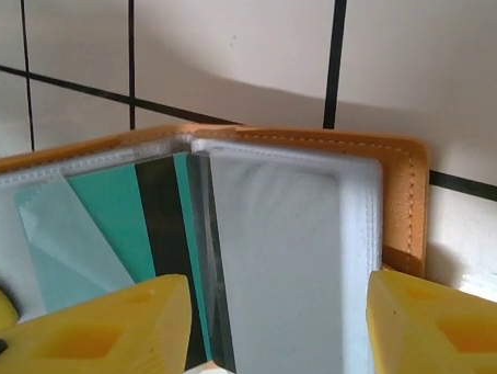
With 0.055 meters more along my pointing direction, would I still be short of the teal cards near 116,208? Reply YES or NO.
NO
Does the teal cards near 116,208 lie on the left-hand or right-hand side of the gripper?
Left
